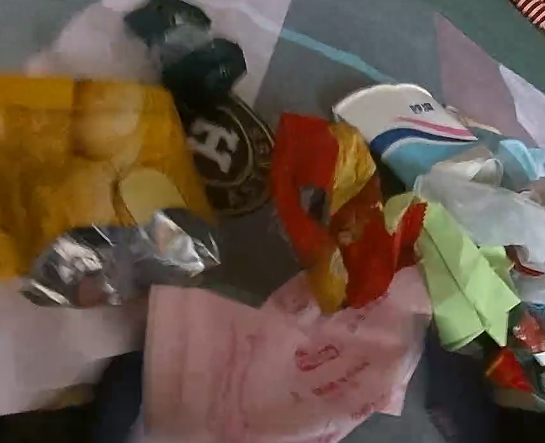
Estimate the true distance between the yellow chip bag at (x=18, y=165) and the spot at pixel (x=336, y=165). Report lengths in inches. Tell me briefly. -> About 3.7 in apart.
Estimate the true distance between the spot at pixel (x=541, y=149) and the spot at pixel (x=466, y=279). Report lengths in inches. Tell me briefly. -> About 11.5 in apart.
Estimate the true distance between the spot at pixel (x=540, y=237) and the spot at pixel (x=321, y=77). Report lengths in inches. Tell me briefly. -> About 6.9 in apart.
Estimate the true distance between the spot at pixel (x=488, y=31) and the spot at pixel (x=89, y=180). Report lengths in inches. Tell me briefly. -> About 23.2 in apart.
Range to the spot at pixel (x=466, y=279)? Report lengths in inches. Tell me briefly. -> It's about 5.3 in away.
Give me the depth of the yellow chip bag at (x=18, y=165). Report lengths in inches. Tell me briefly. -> Depth: 3.9 in.
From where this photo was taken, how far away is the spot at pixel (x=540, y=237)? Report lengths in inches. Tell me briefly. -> Close to 6.1 in.
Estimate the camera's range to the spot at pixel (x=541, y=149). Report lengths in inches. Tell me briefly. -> Approximately 12.9 in.
